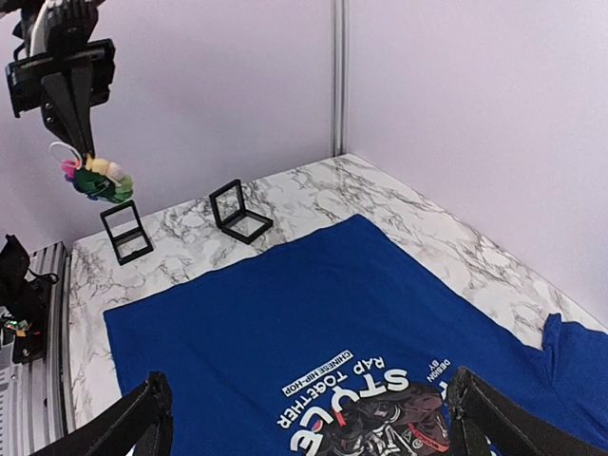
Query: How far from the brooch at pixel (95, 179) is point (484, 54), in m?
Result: 0.551
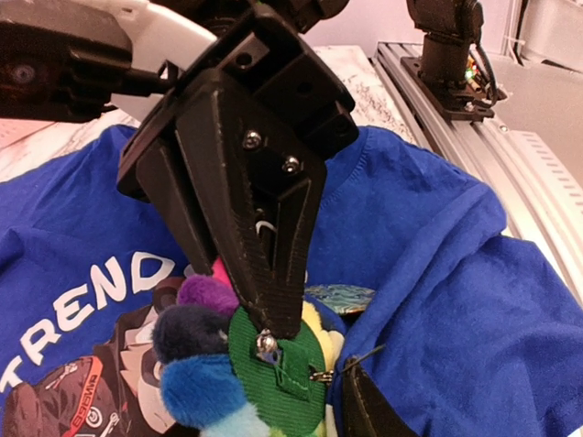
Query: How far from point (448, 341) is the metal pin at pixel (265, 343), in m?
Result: 0.100
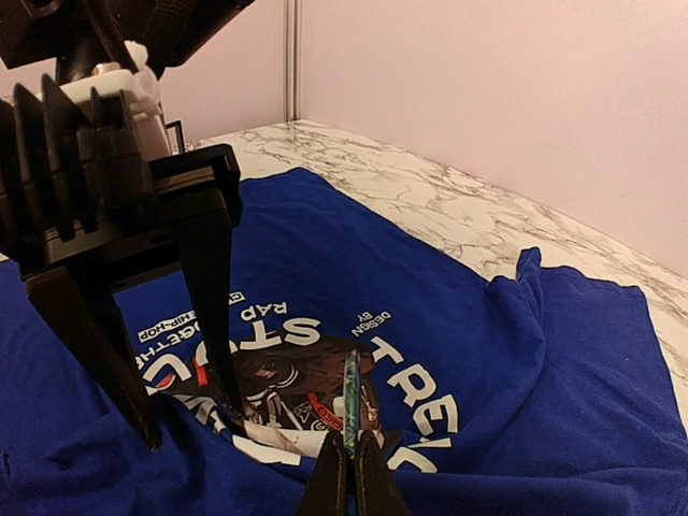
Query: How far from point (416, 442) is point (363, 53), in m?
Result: 0.674
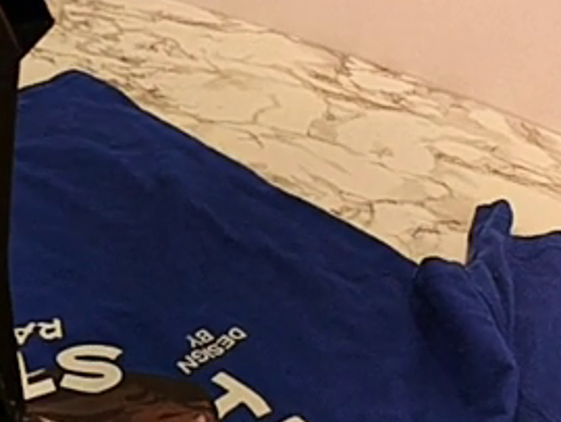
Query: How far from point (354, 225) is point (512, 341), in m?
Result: 0.117
